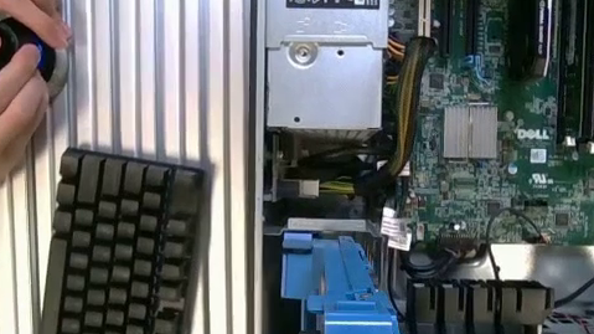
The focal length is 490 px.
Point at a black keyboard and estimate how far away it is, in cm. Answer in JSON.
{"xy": [127, 215], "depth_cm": 41.6}
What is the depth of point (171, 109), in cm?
44.3
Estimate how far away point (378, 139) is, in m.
0.393
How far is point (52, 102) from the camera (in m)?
0.443
